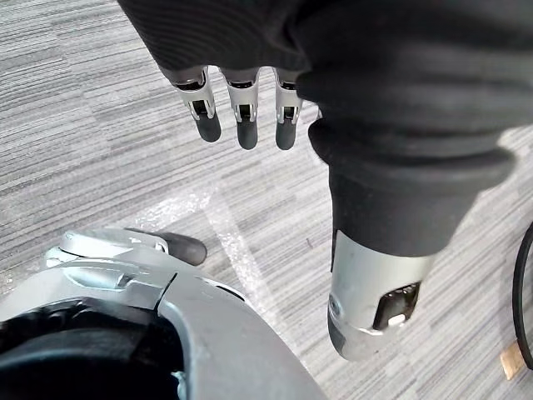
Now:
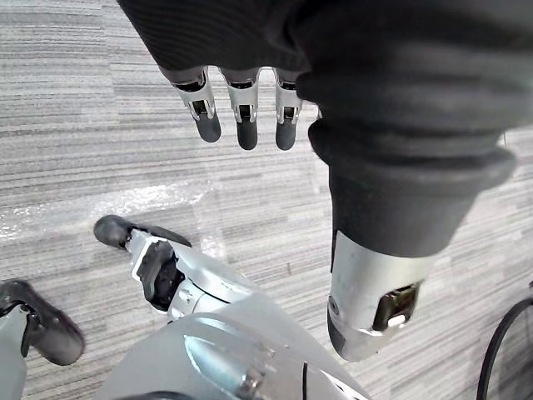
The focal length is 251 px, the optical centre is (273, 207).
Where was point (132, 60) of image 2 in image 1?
[103, 83]
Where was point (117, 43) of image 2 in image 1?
[84, 69]
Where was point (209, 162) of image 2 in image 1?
[207, 164]
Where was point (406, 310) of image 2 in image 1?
on the gripper
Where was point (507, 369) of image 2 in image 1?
out of view
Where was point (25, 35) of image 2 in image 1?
out of view
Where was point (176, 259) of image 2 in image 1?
moved
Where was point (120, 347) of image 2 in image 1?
hidden
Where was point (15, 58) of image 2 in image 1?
out of view
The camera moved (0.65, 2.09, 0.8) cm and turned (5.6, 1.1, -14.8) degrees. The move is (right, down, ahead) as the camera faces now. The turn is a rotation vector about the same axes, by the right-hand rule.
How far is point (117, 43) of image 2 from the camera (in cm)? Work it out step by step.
In image 1: (84, 69)
Lens distortion: small
Without the rotation = (84, 69) rotated by (-5.6, -1.1, 14.8) degrees = (124, 56)
Shift in y = 56 - 43 = 13 px
Pixels from centre = 56 - 207 = -151 px
Depth = (focal length · move down - pixels from centre · move ahead) / shift = (251 · 2.09 - (-151) · 0.8) / 13 = (524.59 - (-120.8)) / 13 = 645.39 / 13 = 49.6 cm
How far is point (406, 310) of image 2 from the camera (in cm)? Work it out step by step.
In image 1: it moves with the camera, so can't triangulate
Depth by eye ≈ 8.6 cm
